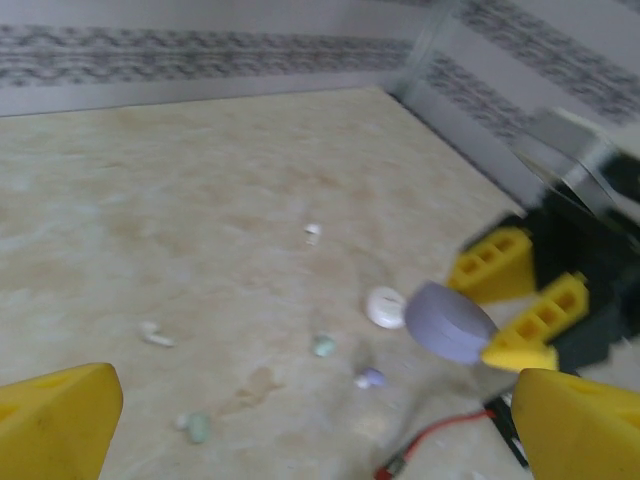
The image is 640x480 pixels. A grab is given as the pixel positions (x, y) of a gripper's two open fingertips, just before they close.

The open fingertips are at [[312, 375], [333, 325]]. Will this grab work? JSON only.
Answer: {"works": true}

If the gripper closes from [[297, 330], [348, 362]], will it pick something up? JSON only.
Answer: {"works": true}

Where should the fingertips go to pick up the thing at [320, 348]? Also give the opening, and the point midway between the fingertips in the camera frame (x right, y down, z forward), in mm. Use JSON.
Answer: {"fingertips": [[306, 334], [337, 359]], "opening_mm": 39, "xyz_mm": [6, 106, 390]}

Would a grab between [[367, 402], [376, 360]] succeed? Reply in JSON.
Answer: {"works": true}

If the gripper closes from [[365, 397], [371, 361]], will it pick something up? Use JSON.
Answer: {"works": true}

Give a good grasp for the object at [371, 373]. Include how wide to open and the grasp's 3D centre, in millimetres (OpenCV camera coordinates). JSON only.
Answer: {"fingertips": [[368, 397], [374, 364]], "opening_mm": 35, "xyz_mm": [55, 137, 384]}

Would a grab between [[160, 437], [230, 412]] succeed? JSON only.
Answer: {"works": true}

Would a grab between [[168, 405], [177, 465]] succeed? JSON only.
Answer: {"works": false, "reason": "misses"}

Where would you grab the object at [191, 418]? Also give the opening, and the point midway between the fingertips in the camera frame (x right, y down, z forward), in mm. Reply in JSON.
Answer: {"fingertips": [[160, 440], [232, 417]], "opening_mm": 56, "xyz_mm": [-93, 148, 307]}

